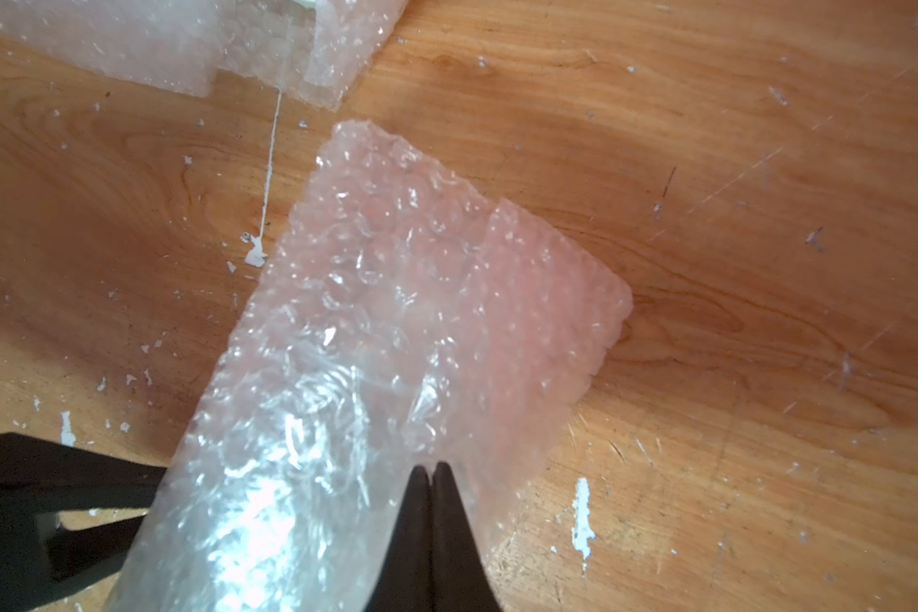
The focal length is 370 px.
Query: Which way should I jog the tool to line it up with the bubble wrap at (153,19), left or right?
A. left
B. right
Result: A. left
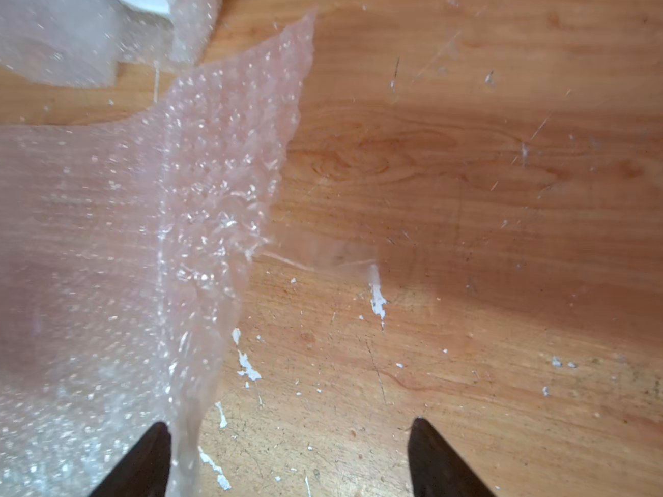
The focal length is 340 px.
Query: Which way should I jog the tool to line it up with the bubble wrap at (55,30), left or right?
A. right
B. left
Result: B. left
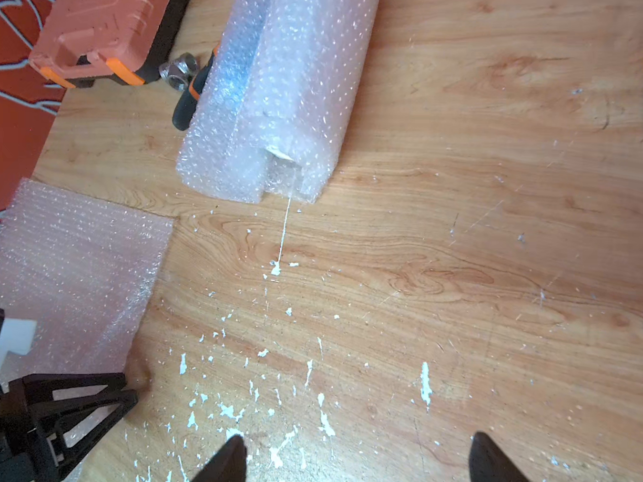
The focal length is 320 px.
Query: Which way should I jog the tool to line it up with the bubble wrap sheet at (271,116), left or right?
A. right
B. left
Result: B. left
